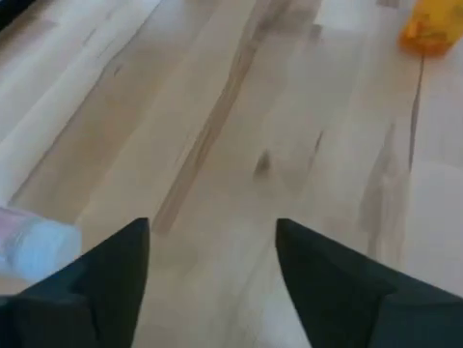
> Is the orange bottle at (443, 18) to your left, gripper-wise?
No.
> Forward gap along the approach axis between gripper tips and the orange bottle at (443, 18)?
14.8cm.
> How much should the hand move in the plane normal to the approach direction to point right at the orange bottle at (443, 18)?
Right by 17.2cm and up by 8.6cm.
